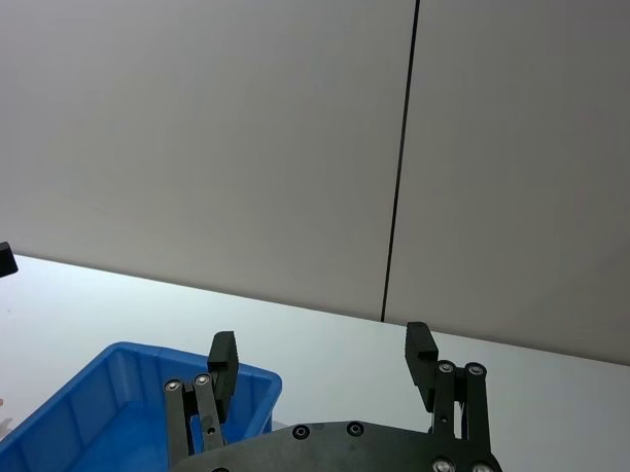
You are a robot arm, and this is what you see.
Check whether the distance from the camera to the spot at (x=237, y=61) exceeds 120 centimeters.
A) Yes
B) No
B

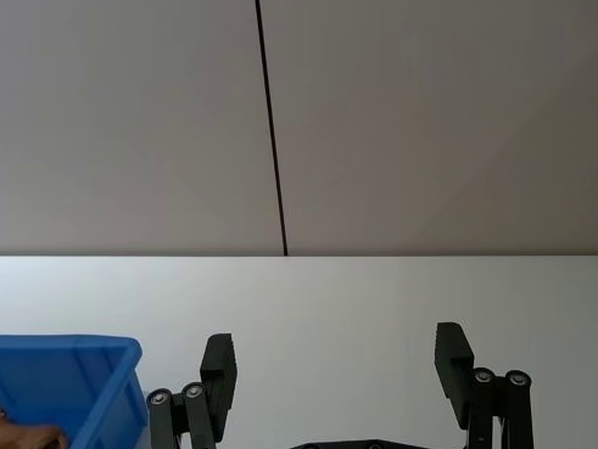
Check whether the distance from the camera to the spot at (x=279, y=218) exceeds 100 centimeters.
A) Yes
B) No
B

